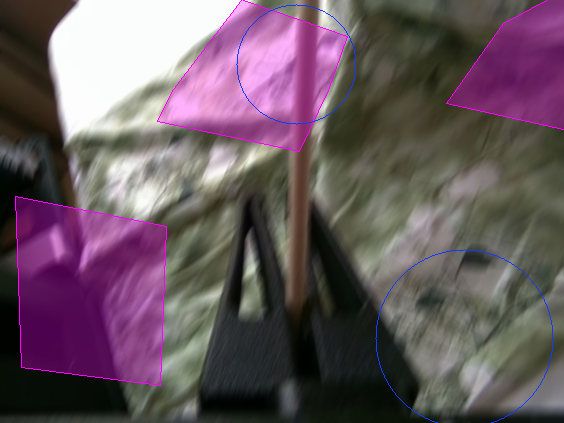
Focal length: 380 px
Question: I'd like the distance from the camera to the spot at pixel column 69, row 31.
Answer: Somewhere near 0.657 m.

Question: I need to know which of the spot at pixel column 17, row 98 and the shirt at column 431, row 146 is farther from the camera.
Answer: The more distant is the spot at pixel column 17, row 98.

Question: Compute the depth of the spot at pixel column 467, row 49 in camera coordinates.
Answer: The spot at pixel column 467, row 49 sits about 0.326 m away.

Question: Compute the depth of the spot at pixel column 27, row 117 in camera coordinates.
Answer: About 1.280 m.

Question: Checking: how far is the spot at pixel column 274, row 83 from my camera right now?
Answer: About 0.420 m from the camera.

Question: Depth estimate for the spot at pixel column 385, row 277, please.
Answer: Around 0.303 m.

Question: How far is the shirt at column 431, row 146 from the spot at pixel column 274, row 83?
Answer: It comes to 0.184 m.

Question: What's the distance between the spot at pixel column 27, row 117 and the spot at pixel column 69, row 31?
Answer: roughly 0.815 m

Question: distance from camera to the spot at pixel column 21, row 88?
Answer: About 1.211 m from the camera.

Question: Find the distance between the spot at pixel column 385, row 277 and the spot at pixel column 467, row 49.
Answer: Roughly 0.202 m.

